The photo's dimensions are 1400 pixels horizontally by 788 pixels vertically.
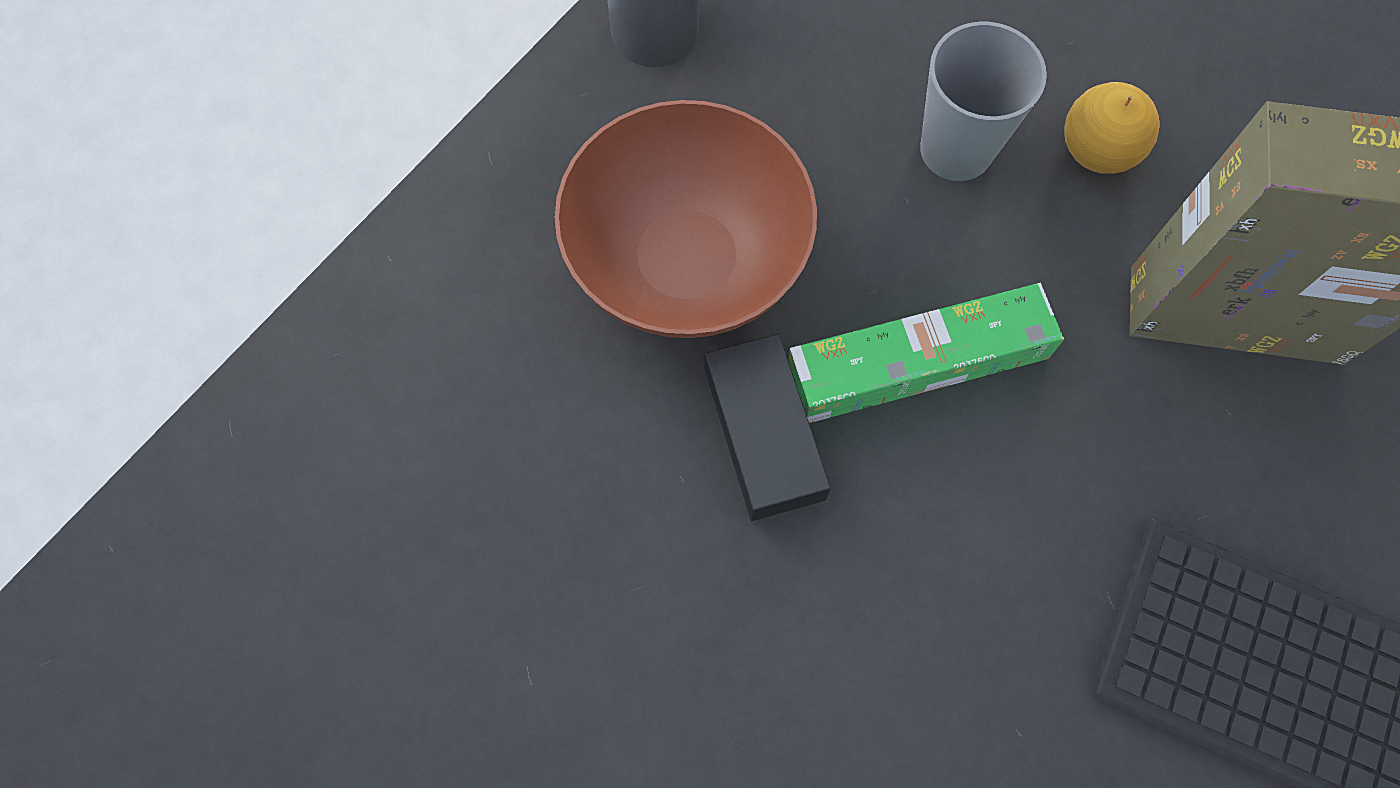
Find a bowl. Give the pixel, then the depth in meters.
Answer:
[686, 218], 0.882 meters

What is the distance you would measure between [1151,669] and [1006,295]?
27.3 centimetres

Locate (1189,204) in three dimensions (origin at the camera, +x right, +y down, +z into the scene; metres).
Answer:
(0.327, -0.127, 0.767)

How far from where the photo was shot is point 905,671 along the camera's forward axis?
77.3cm

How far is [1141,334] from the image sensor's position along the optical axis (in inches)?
33.40

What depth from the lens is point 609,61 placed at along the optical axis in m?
0.934

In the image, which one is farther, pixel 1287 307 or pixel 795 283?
pixel 795 283

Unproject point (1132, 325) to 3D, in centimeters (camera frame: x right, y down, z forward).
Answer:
(32.1, -5.1, 85.0)

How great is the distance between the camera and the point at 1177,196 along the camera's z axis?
894mm

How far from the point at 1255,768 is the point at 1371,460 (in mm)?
242

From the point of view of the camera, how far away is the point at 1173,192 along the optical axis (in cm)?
89.5

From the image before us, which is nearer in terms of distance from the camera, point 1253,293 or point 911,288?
point 1253,293

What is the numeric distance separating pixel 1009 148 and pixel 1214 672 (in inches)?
16.44

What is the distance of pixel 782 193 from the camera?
851mm

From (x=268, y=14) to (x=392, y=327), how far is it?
1492 millimetres

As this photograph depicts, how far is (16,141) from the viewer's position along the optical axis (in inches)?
78.54

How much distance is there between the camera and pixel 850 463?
82.1 centimetres

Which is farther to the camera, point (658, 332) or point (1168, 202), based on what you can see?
point (1168, 202)
